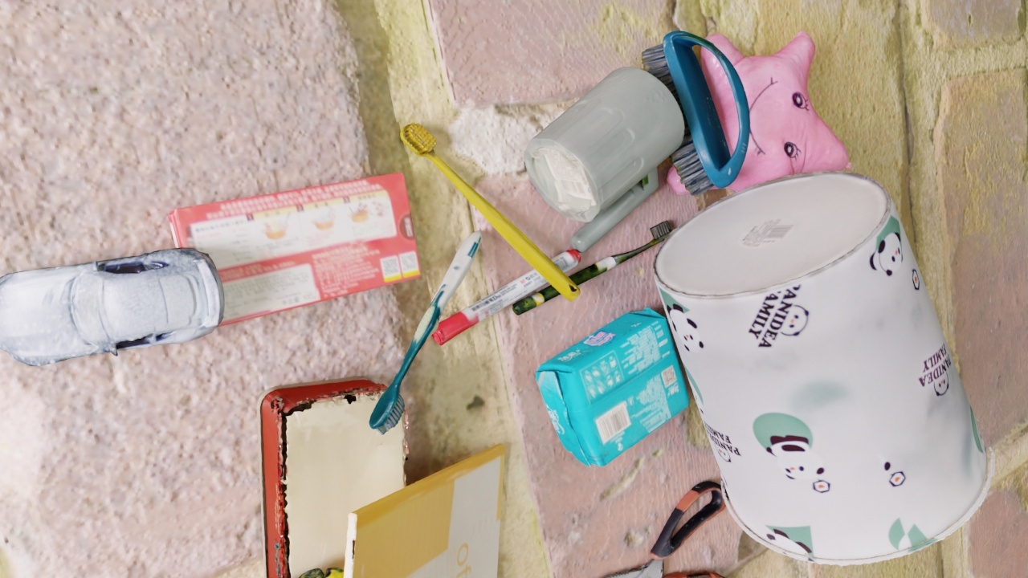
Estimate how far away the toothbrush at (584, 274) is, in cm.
63.5
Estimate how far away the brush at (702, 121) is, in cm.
62.7
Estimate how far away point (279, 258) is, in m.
0.47
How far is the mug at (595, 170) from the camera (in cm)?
59.8
